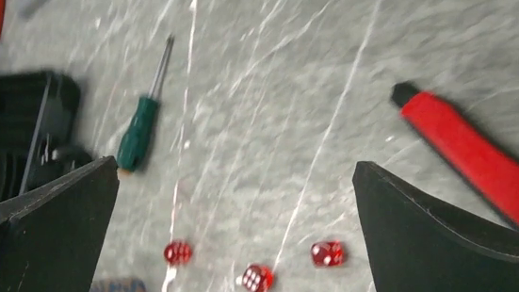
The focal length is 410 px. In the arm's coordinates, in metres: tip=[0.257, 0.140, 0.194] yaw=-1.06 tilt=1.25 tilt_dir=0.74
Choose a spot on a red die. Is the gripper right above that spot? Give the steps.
Red die: at (326, 250)
Going straight down, the gripper lands at: (387, 206)
Offset right in the image ≈ -0.042 m
Offset up in the image ≈ -0.030 m
Image right, in the arm's axes = (cos(yaw), sin(yaw)) = (cos(-1.06), sin(-1.06)) = (0.489, -0.872)
Image up, in the arm's axes = (-sin(yaw), cos(yaw)) = (0.872, 0.489)
Move = offset right * image right + offset up * image up = -0.042 * (0.489, -0.872) + (-0.030) * (0.872, 0.489) = (-0.047, 0.022) m
New position = tip + move = (0.257, 0.140) + (-0.047, 0.022) = (0.210, 0.162) m
Distance to move = sqrt((-0.047)^2 + 0.022^2) = 0.052 m
Lined up (within 0.02 m)? 0.052 >= 0.02, so no
